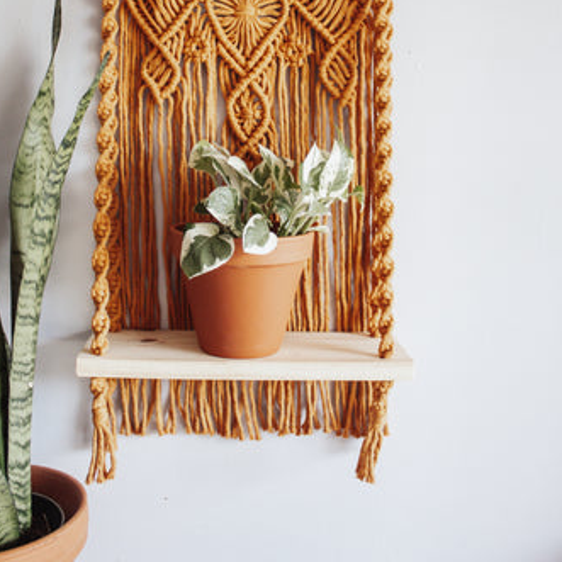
Q1. From the camera, how far is the macrame tassel at pixel (102, 432)?
A1. around 39.2 in

Q2. Tell me the distance from the viewpoint to the twisted cord at pixel (106, 160).
A2. around 39.2 in

Q3. Could you estimate how far the hanging shelf assembly is from the camera?
A3. around 41.0 in

Q4. how long is the macrame tassel at pixel (102, 432)
A4. around 4.5 in

